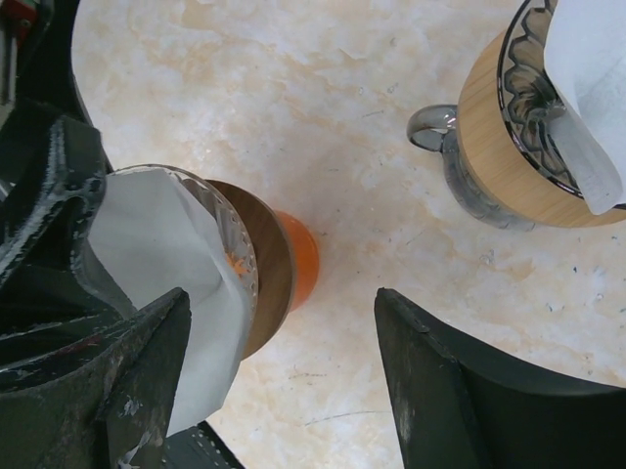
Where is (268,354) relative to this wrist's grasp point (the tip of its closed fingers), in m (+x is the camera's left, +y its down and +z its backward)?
(0.028, 0.080, -0.208)

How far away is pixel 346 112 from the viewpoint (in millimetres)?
352

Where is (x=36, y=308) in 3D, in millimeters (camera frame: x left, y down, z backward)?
(92, 25, -136)

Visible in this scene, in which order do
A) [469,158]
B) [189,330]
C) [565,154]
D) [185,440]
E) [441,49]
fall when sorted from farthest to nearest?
[185,440], [441,49], [469,158], [565,154], [189,330]

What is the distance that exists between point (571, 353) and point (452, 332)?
27.8 centimetres

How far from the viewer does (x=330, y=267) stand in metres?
0.350

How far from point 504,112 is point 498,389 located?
14.5 centimetres

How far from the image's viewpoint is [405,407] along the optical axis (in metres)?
0.114

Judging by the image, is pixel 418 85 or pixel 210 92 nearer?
pixel 418 85

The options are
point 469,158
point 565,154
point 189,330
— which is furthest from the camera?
point 469,158

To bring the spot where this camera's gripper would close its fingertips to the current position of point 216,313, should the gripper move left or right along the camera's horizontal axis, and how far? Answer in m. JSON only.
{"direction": "left", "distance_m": 0.025}

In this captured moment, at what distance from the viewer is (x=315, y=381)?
1.147 ft

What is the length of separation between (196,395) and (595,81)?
0.594 feet

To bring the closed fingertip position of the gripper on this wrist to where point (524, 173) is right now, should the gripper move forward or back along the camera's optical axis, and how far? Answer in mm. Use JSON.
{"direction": "forward", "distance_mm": 79}

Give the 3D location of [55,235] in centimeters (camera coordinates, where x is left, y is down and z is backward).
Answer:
(6.6, 0.0, -10.5)

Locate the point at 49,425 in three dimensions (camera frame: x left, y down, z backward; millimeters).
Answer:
(39, 28, -60)

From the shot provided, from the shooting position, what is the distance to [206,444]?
0.361m

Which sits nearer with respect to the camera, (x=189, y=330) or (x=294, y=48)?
(x=189, y=330)

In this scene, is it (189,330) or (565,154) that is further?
(565,154)

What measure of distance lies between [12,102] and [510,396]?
0.378ft

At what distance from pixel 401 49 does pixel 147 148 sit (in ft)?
0.777

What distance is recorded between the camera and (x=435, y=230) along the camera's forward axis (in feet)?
1.110

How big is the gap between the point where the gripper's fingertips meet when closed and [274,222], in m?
0.071

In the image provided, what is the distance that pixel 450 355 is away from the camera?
0.290 ft

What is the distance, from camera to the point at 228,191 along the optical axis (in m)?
0.216

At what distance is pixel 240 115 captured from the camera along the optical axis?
1.203ft

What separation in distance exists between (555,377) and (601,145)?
0.347 feet
